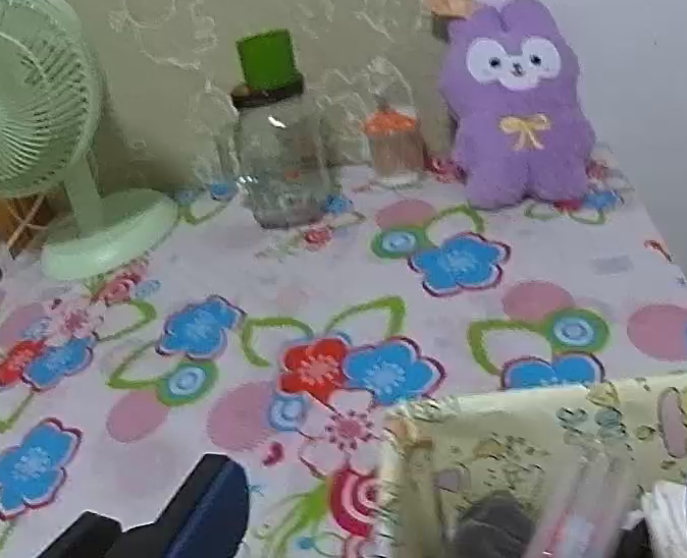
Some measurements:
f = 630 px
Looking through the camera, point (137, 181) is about 769 millimeters away.
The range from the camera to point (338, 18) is 640 millimeters.
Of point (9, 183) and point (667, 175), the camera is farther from point (667, 175).
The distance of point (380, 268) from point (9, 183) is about 367 millimeters.
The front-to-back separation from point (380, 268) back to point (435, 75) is 134 millimeters.
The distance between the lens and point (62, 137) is 523 millimeters.
